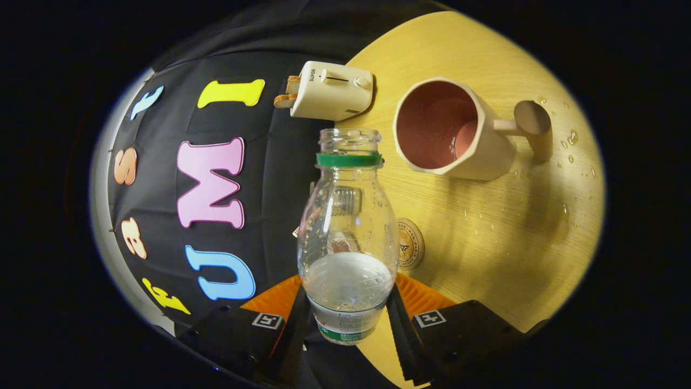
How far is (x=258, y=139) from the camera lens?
1.803 ft

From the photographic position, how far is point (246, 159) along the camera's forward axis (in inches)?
21.50

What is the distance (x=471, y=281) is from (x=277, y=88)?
0.880m

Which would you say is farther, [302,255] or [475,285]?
[475,285]

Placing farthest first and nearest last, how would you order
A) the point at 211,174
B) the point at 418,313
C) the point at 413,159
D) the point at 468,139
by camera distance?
the point at 211,174 > the point at 468,139 > the point at 413,159 > the point at 418,313

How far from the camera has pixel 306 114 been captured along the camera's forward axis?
37.3 centimetres

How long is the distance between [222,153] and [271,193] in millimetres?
271

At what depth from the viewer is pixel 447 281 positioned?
206 mm

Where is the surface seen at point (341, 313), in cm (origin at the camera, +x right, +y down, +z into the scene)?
(-0.6, 7.8, 8.7)

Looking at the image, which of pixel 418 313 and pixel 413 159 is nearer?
pixel 418 313

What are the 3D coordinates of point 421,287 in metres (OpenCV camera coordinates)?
(0.049, 0.069, 0.104)

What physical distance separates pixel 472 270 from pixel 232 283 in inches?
33.09

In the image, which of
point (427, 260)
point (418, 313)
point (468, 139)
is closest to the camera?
point (418, 313)

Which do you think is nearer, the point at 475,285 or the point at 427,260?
the point at 475,285

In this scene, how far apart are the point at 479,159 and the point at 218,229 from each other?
2.500ft

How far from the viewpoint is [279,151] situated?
1.916 ft

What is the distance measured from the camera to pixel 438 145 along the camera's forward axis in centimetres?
15.5

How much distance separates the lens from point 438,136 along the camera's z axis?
15.3 cm

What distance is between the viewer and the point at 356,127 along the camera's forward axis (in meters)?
0.441

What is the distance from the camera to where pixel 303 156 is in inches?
24.37

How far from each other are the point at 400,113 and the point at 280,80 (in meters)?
0.736

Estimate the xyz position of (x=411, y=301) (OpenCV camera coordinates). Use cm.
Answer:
(3.7, 7.0, 8.8)

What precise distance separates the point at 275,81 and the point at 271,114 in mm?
207
